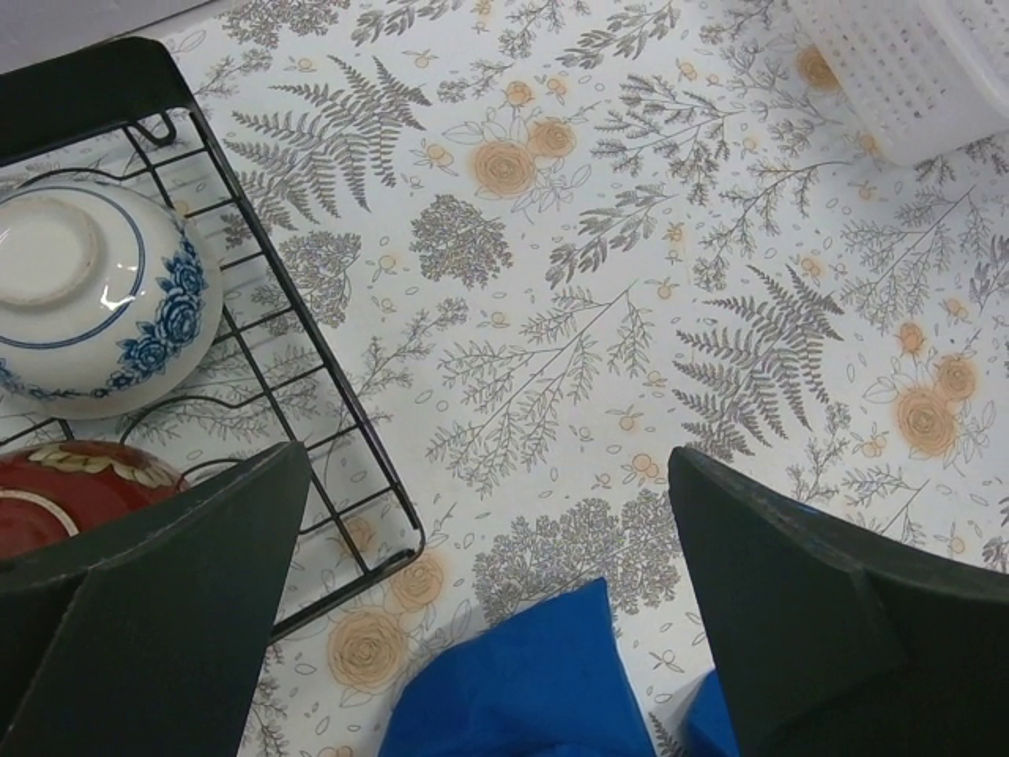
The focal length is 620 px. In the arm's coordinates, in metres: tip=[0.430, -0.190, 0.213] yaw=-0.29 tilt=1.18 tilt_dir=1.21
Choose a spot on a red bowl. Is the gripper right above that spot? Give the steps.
Red bowl: at (60, 488)
Spot straight below the gripper: (430, 520)
Gap right in the picture ≈ -0.146 m
Gap up in the picture ≈ 0.002 m
Picture right, in the arm's axes = (cos(yaw), sin(yaw)) = (cos(-0.29), sin(-0.29)) = (0.958, -0.286)
Picture up, in the arm's axes = (-sin(yaw), cos(yaw)) = (0.286, 0.958)
Move = gap right × picture right + gap up × picture up = -0.146 × (0.958, -0.286) + 0.002 × (0.286, 0.958) = (-0.139, 0.044) m
Target = tip + move = (0.430, -0.190) + (-0.139, 0.044) = (0.291, -0.146) m
Length of the move = √((-0.139)² + 0.044²) = 0.146 m
Lined up (within 0.02 m)? 0.146 ≥ 0.02, so no
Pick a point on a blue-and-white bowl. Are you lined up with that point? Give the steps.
Blue-and-white bowl: at (111, 284)
Spot straight below the gripper: (430, 520)
Gap right in the picture ≈ -0.144 m
Gap up in the picture ≈ 0.088 m
Picture right, in the arm's axes = (cos(yaw), sin(yaw)) = (cos(-0.29), sin(-0.29)) = (0.958, -0.286)
Picture up, in the arm's axes = (-sin(yaw), cos(yaw)) = (0.286, 0.958)
Move = gap right × picture right + gap up × picture up = -0.144 × (0.958, -0.286) + 0.088 × (0.286, 0.958) = (-0.113, 0.125) m
Target = tip + move = (0.430, -0.190) + (-0.113, 0.125) = (0.317, -0.065) m
Length of the move = √((-0.113)² + 0.125²) = 0.169 m
Lined up (within 0.02 m)? 0.169 ≥ 0.02, so no
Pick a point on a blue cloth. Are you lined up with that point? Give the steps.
Blue cloth: at (538, 686)
Spot straight below the gripper: (430, 520)
Gap right in the picture ≈ 0.048 m
Gap up in the picture ≈ -0.076 m
Picture right, in the arm's axes = (cos(yaw), sin(yaw)) = (cos(-0.29), sin(-0.29)) = (0.958, -0.286)
Picture up, in the arm's axes = (-sin(yaw), cos(yaw)) = (0.286, 0.958)
Move = gap right × picture right + gap up × picture up = 0.048 × (0.958, -0.286) + (-0.076) × (0.286, 0.958) = (0.024, -0.087) m
Target = tip + move = (0.430, -0.190) + (0.024, -0.087) = (0.454, -0.277) m
Length of the move = √(0.024² + (-0.087)²) = 0.090 m
Lined up (within 0.02 m)? 0.090 ≥ 0.02, so no
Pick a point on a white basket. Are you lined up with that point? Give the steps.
White basket: at (919, 67)
Spot straight below the gripper: (430, 520)
Gap right in the picture ≈ 0.305 m
Gap up in the picture ≈ 0.289 m
Picture right, in the arm's axes = (cos(yaw), sin(yaw)) = (cos(-0.29), sin(-0.29)) = (0.958, -0.286)
Picture up, in the arm's axes = (-sin(yaw), cos(yaw)) = (0.286, 0.958)
Move = gap right × picture right + gap up × picture up = 0.305 × (0.958, -0.286) + 0.289 × (0.286, 0.958) = (0.375, 0.190) m
Target = tip + move = (0.430, -0.190) + (0.375, 0.190) = (0.805, 0.000) m
Length of the move = √(0.375² + 0.190²) = 0.420 m
Lined up (within 0.02 m)? 0.420 ≥ 0.02, so no
